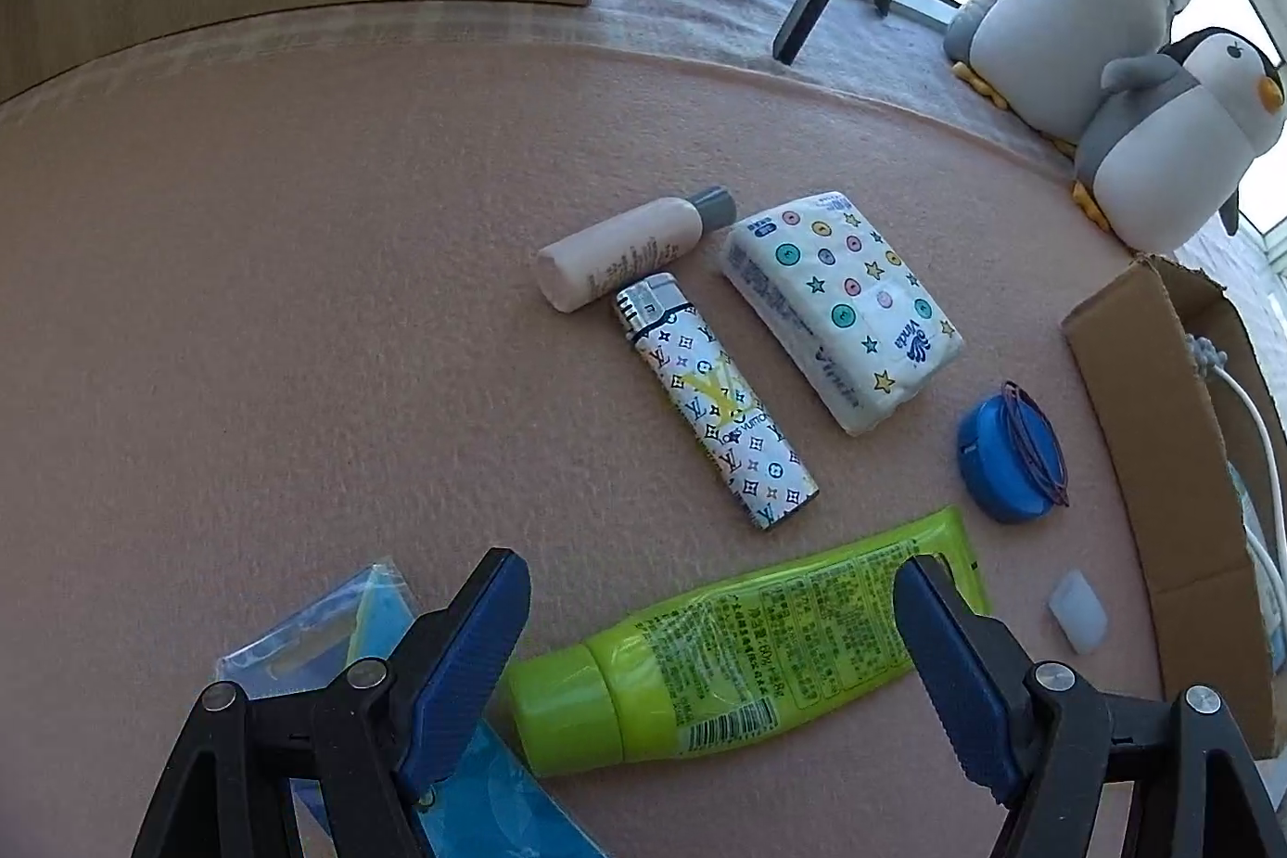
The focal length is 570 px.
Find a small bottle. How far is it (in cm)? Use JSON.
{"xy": [632, 246], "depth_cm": 16.3}
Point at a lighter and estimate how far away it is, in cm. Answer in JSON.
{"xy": [715, 407], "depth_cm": 15.9}
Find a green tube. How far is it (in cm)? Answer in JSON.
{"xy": [737, 668], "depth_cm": 12.7}
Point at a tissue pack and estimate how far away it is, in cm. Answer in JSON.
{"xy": [840, 306], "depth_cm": 16.7}
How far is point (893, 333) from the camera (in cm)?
17.0
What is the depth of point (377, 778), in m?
0.049
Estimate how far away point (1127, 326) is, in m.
0.218
